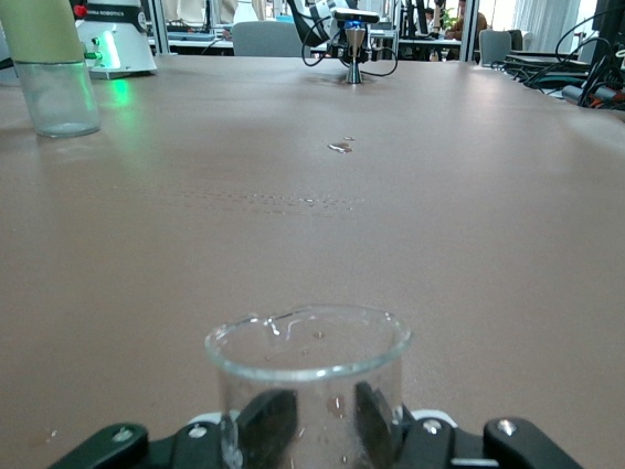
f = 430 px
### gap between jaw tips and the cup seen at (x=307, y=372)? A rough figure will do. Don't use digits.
five centimetres

